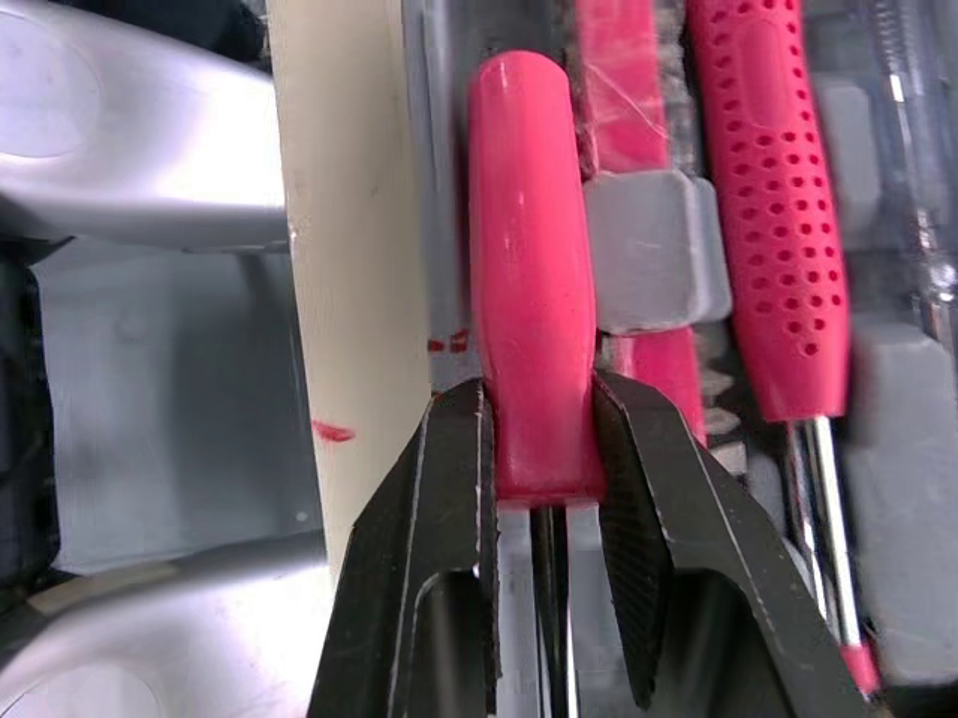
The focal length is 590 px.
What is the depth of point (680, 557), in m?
0.058
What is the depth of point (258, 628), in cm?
24.4
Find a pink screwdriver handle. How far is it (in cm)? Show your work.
Pixel: (770, 168)
Edge pixels: (722, 214), (833, 197)
Size in pixels = sqrt((833 - 722)**2 + (214 - 197)**2) = 112 px
Actual size ~ 2.1 cm
Depth = focal length * actual size / size in pixels = 590 * 2.1 / 112 = 11.1 cm
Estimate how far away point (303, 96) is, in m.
0.131
